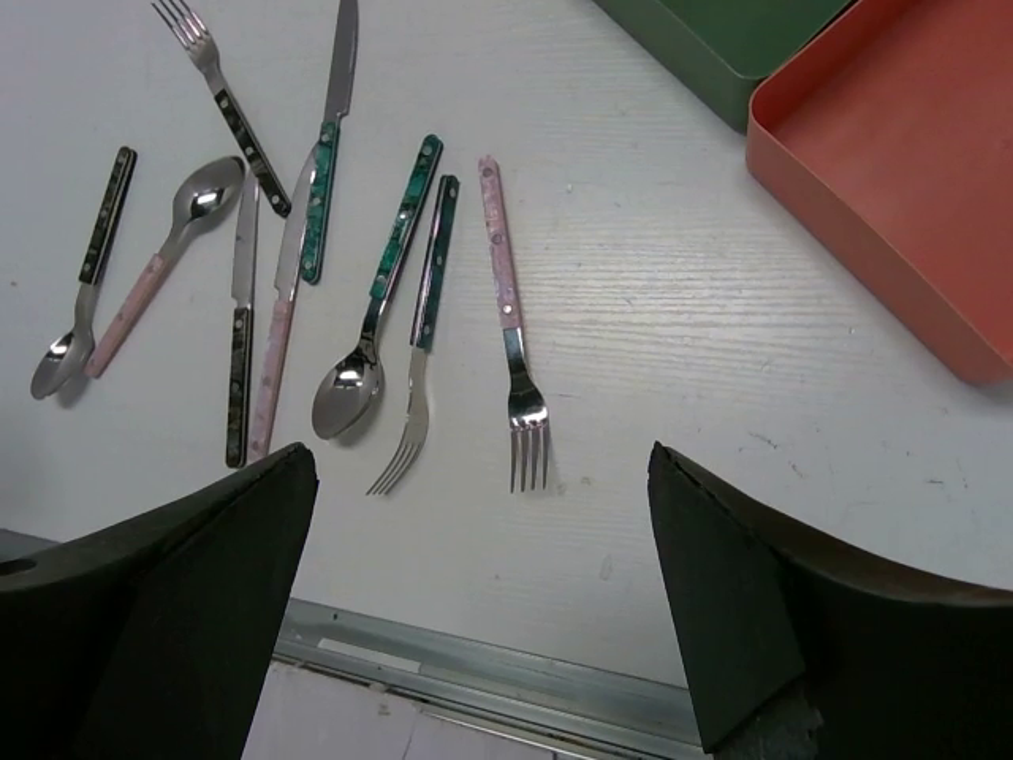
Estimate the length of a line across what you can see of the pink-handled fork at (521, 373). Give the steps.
Physical span ≈ 18.7 cm
Opposite edges: (504, 197), (533, 490)
Span in the image = √((533 − 504)² + (490 − 197)²) = 294 px
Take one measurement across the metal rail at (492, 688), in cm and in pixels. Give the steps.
Physical span ≈ 4.9 cm
Opposite edges: (483, 730), (502, 650)
Span in the image = √((502 − 483)² + (730 − 650)²) = 82 px
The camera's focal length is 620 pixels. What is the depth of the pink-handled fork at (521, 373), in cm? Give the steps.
Distance from the camera = focal length × physical span ÷ span in the image = 620 × 18.7 ÷ 294 = 39.4 cm
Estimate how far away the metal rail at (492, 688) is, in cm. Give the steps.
Distance from the camera = focal length × physical span ÷ span in the image = 620 × 4.9 ÷ 82 = 37.0 cm
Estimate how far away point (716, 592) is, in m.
0.103
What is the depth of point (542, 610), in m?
0.369
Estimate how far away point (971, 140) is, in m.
0.318
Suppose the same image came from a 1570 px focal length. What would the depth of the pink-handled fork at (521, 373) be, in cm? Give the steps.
Distance from the camera = focal length × physical span ÷ span in the image = 1570 × 18.7 ÷ 294 = 99.9 cm
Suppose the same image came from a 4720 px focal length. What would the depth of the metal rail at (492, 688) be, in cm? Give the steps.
Distance from the camera = focal length × physical span ÷ span in the image = 4720 × 4.9 ÷ 82 = 282.0 cm
